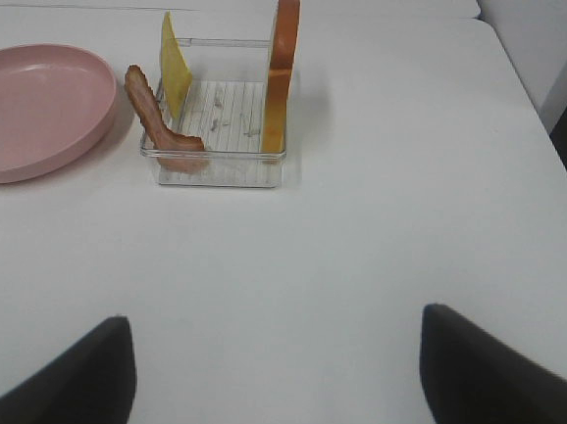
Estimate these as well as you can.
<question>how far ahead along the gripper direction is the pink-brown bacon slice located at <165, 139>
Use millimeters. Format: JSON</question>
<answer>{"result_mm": 347}</answer>
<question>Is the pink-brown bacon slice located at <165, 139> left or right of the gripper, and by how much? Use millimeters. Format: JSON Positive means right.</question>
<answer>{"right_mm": -90}</answer>
